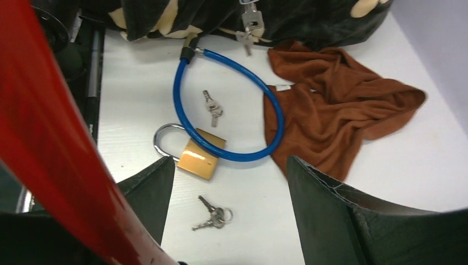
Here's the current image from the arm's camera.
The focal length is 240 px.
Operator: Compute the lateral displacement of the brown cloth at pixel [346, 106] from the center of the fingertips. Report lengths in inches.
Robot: right: 8.3 in
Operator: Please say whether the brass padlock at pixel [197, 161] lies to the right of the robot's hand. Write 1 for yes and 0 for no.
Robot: 0
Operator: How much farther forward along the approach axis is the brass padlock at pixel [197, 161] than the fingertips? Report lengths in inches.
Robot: 3.9 in
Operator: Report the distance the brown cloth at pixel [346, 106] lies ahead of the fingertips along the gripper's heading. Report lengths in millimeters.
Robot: 233 mm
